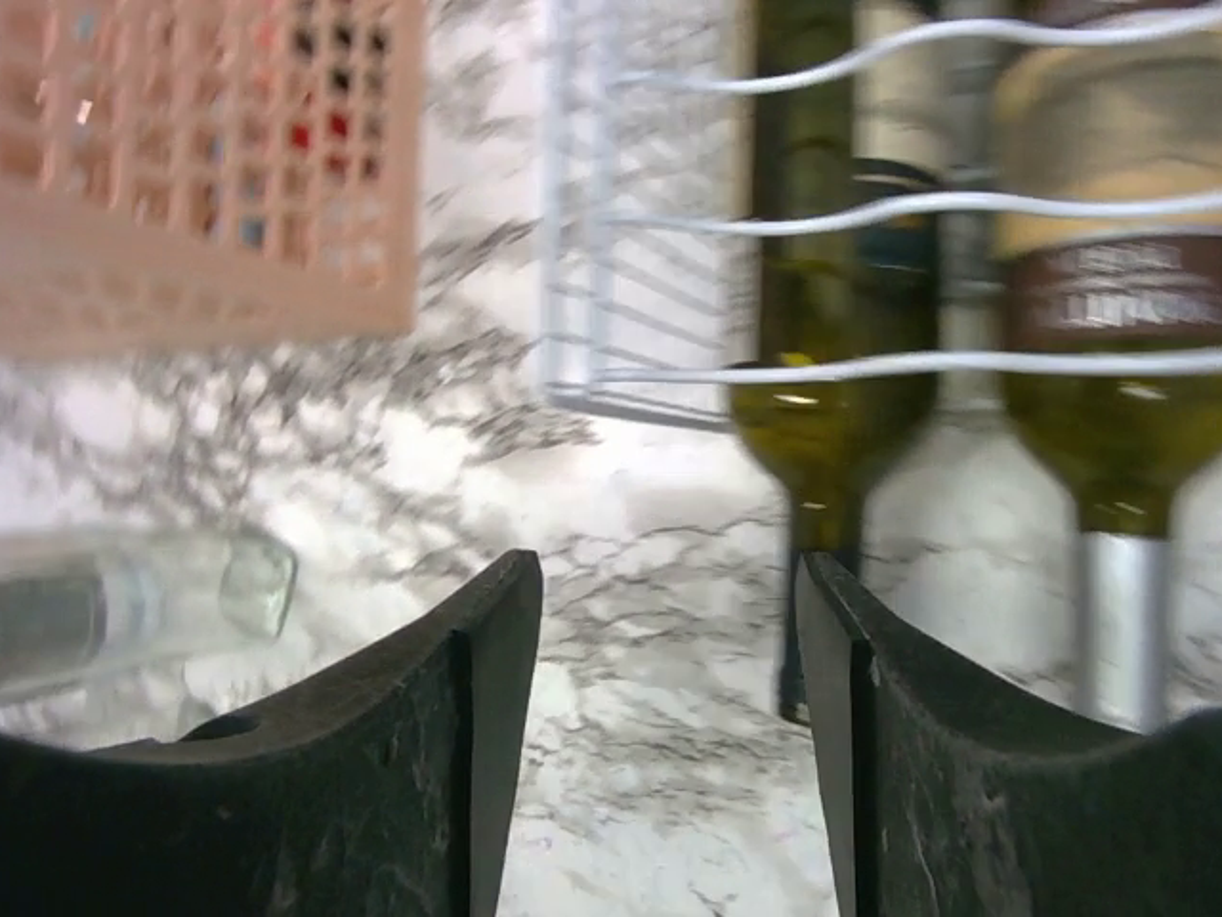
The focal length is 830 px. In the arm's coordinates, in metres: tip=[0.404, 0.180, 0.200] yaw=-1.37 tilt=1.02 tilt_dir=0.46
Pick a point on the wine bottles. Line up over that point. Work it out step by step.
Wine bottles: at (1119, 325)
Where the gripper would land: (878, 552)
Gap right in the image ~ 0.082 m
Gap up in the image ~ 0.061 m
Image right, in the arm's axes = (cos(yaw), sin(yaw)) = (cos(-1.37), sin(-1.37)) = (0.199, -0.980)
Image up, in the arm's axes = (-sin(yaw), cos(yaw)) = (0.980, 0.199)
Move = gap right * image right + gap up * image up = 0.082 * (0.199, -0.980) + 0.061 * (0.980, 0.199) = (0.076, -0.068) m
Goal = tip + move = (0.404, 0.180) + (0.076, -0.068) = (0.480, 0.112) m
Length of the move = sqrt(0.076**2 + (-0.068)**2) = 0.102 m
Lined up before the move (within 0.02 m)? 0.102 >= 0.02, so no
